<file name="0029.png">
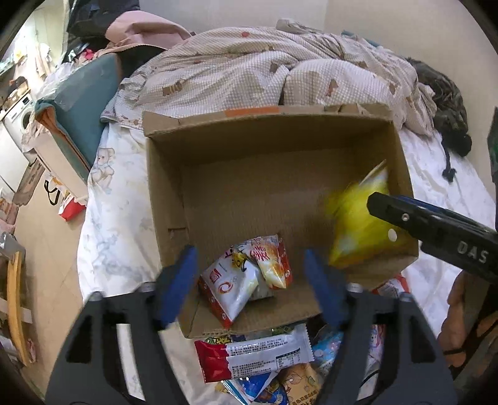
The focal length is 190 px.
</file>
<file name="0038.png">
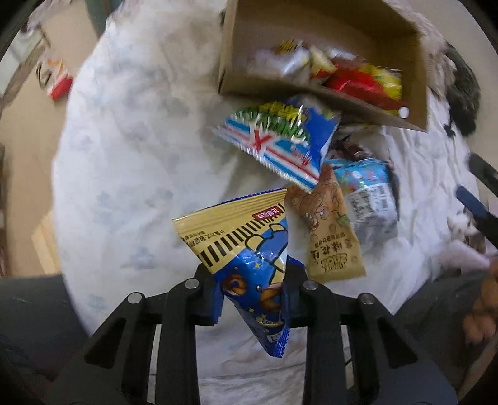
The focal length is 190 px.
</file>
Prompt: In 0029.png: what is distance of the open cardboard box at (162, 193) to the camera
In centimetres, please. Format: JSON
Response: {"answer_cm": 15.9}

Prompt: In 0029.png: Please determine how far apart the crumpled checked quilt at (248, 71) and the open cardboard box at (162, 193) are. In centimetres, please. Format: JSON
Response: {"answer_cm": 37.8}

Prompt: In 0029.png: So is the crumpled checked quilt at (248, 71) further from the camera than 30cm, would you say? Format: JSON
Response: {"answer": true}

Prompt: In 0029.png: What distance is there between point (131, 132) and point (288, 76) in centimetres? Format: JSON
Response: {"answer_cm": 40.1}

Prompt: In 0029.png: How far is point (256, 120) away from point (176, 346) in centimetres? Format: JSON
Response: {"answer_cm": 27.3}

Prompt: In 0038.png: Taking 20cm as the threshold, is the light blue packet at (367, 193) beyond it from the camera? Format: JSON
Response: {"answer": false}

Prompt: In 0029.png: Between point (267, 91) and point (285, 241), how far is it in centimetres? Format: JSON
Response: {"answer_cm": 32.5}

